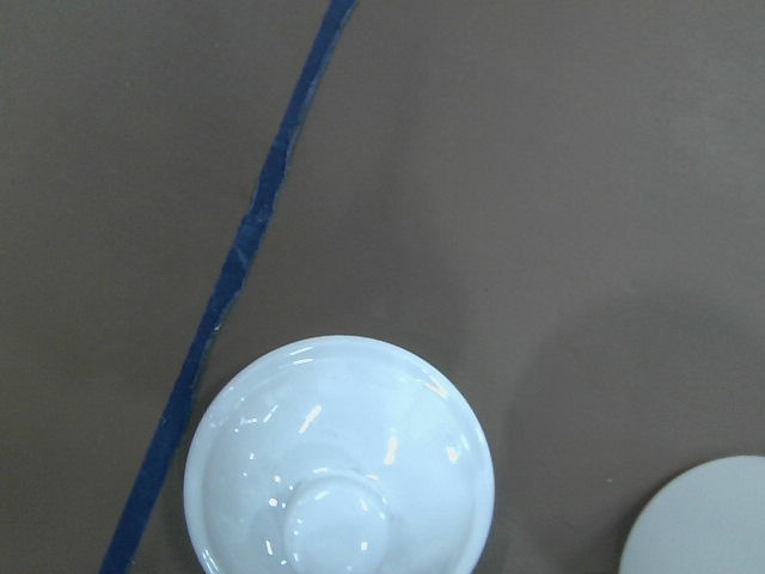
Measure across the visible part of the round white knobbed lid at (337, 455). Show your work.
True size ≈ 10.1 cm
Endpoints: (189, 455), (489, 455)
Size in the image = 489 - 189 = 300 px
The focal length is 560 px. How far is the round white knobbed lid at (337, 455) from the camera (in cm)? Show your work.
Distance from the camera = focal length · true size / size in the image = 560 · 10.1 / 300 = 18.9 cm
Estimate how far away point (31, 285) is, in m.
0.20
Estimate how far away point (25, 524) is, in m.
0.20
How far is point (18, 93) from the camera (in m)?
0.20
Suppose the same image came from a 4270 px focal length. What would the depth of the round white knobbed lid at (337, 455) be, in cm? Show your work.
Distance from the camera = focal length · true size / size in the image = 4270 · 10.1 / 300 = 143.8 cm
